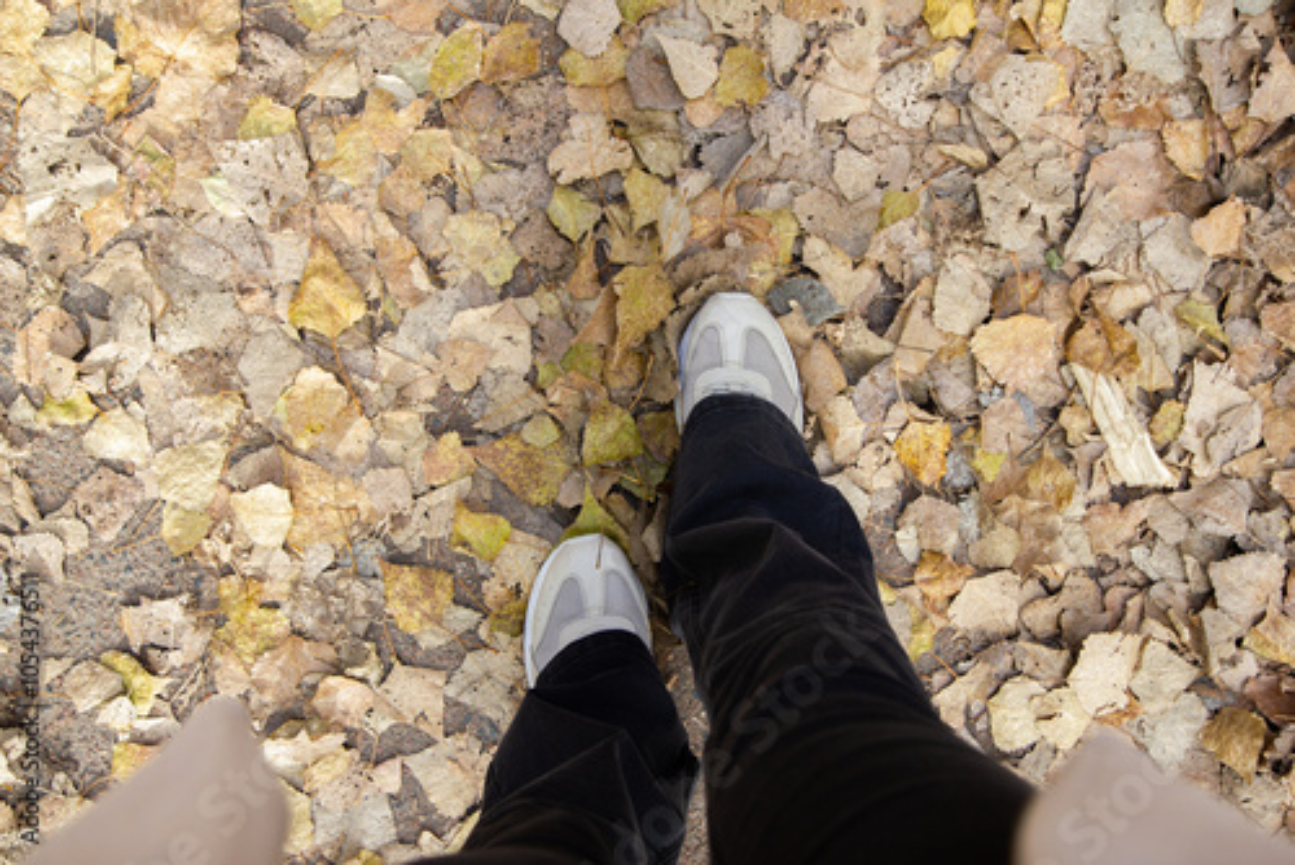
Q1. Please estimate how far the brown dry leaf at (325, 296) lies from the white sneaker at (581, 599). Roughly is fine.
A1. About 303 mm.

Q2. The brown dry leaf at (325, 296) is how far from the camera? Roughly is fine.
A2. About 677 mm.

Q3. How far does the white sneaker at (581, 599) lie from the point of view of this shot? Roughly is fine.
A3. About 681 mm.

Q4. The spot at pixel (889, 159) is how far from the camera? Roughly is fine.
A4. About 694 mm.

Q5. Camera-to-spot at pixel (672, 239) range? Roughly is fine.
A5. About 695 mm.

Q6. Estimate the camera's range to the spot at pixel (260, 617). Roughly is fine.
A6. About 681 mm.

